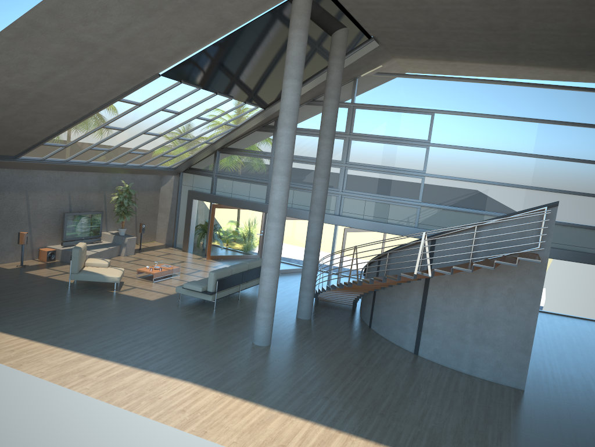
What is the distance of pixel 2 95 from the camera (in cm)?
966

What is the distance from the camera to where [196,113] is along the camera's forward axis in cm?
1399

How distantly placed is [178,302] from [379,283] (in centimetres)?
513

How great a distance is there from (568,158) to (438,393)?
8576 mm

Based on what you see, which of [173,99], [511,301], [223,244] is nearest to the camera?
[511,301]

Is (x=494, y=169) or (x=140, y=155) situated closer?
(x=494, y=169)

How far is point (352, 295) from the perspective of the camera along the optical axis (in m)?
12.9

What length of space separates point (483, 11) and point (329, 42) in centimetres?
362

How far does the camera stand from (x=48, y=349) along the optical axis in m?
9.01

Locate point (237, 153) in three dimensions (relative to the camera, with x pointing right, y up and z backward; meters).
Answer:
(-2.06, 2.42, -17.83)

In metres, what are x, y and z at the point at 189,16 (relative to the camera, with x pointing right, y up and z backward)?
(-1.93, 3.69, -9.18)

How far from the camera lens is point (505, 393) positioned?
9562mm

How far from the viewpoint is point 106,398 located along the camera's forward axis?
297 inches

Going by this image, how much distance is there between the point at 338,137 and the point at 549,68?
6.15 metres

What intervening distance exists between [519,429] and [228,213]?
12.4m

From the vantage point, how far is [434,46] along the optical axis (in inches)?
521

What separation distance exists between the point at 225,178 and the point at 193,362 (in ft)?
32.5

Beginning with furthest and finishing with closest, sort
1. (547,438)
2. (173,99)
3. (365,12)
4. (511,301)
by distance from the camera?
(173,99)
(365,12)
(511,301)
(547,438)

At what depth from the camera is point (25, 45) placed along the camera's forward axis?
838 centimetres

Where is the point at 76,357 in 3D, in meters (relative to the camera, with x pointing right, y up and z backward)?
(-3.79, -2.29, -8.83)

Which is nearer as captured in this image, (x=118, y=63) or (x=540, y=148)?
(x=118, y=63)

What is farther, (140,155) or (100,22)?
(140,155)

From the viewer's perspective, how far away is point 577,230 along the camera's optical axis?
14.4 m
